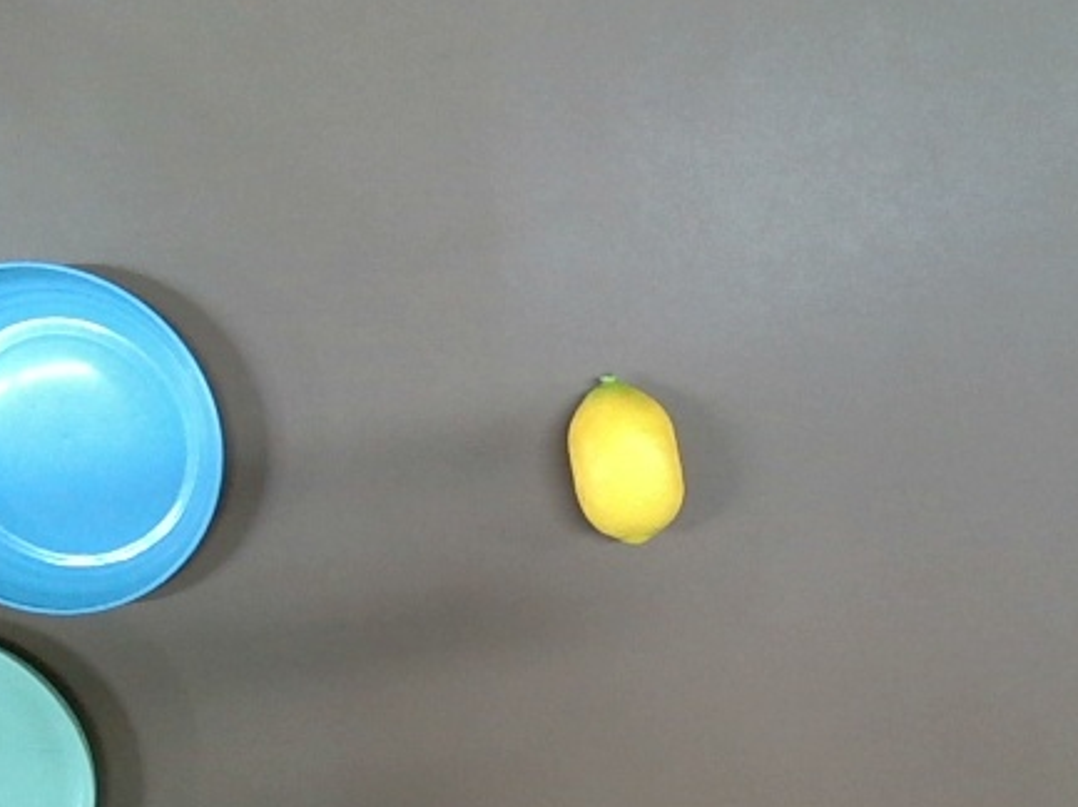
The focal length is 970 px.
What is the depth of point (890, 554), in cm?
57.0
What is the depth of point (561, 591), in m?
0.574
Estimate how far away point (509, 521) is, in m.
0.567
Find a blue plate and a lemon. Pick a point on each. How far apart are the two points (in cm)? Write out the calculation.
Blue plate: pixel (41, 424), depth: about 55.0 cm
Lemon: pixel (628, 474), depth: about 50.2 cm
Gap across the image: about 34.0 cm
Depth gap = 55.0 - 50.2 = 4.8 cm
Distance = sqrt(gap across the image^2 + depth gap^2) = sqrt(34.0^2 + 4.8^2) = 34.3 cm
